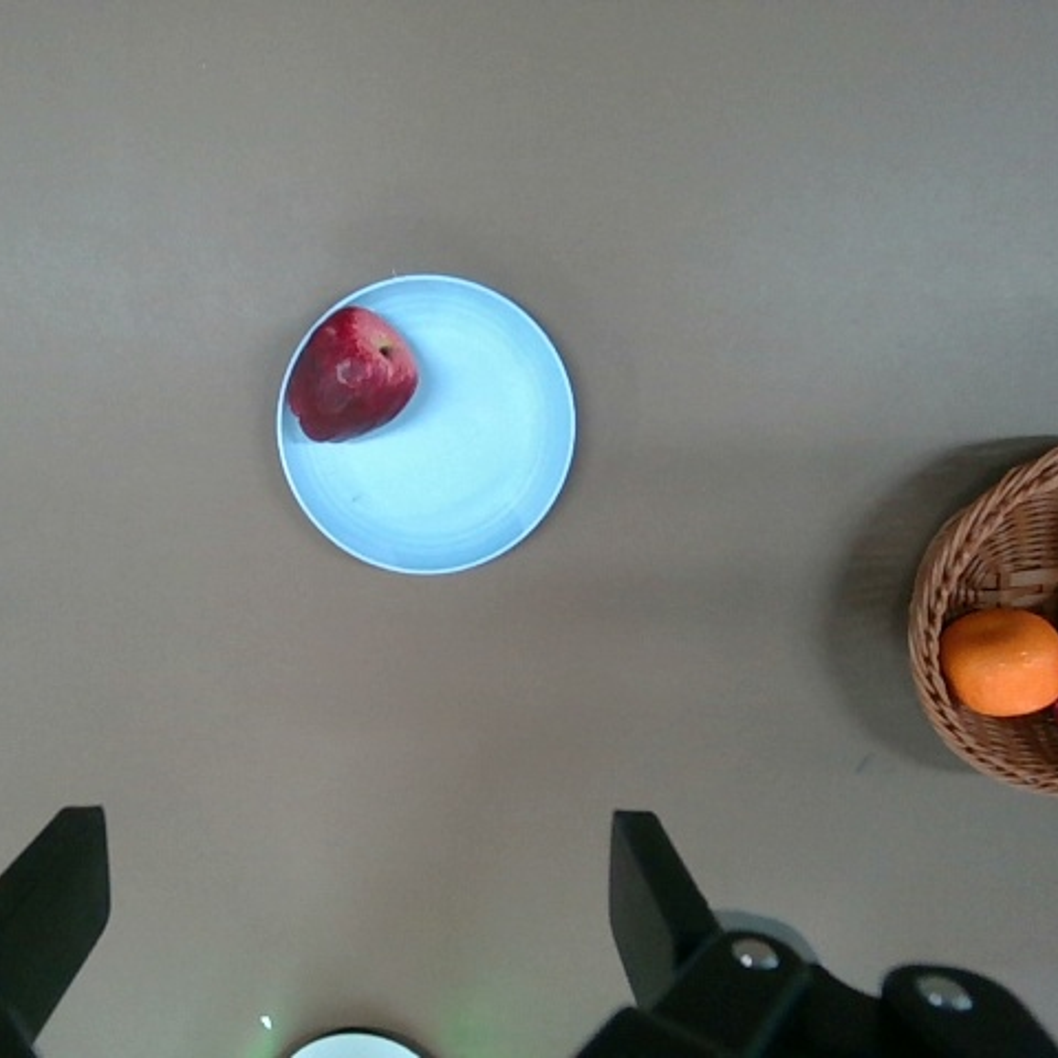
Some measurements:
### How wide is the plate from the gripper's point of view? Round it.
20 centimetres

### Determine the physical width of the apple. Round it.
8 centimetres

